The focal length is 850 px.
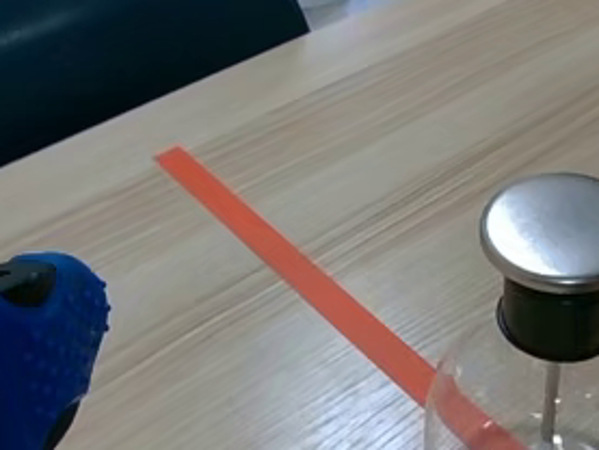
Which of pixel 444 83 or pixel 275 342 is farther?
pixel 444 83

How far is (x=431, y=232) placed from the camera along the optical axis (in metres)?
0.48

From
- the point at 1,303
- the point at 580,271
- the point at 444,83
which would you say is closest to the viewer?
the point at 1,303

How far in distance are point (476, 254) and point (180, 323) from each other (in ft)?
0.53

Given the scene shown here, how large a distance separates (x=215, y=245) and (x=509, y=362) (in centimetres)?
24.8

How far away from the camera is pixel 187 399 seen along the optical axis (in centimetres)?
41.0

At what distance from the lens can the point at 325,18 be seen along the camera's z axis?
2184 mm

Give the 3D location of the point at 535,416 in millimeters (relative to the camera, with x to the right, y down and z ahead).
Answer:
(78, 64, 275)

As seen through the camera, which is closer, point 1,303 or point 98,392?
point 1,303

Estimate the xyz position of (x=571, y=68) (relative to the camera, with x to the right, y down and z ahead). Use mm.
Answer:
(193, -111, 590)

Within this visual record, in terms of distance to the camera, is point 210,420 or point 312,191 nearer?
point 210,420

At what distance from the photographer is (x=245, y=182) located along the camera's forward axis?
53.3 cm

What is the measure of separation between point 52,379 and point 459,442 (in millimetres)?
216

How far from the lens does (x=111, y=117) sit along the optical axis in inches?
24.68

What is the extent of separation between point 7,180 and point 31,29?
0.11 m

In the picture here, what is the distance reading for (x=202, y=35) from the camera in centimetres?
64.6

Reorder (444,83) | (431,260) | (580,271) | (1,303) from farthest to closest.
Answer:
1. (444,83)
2. (431,260)
3. (580,271)
4. (1,303)

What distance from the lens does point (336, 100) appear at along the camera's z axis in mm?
591

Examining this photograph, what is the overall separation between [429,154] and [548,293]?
29.7cm

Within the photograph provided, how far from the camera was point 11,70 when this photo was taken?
0.60 m

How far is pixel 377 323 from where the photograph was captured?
1.414 feet

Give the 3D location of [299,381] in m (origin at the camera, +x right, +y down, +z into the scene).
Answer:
(0.001, 0.076, 0.409)

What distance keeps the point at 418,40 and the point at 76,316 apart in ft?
1.87
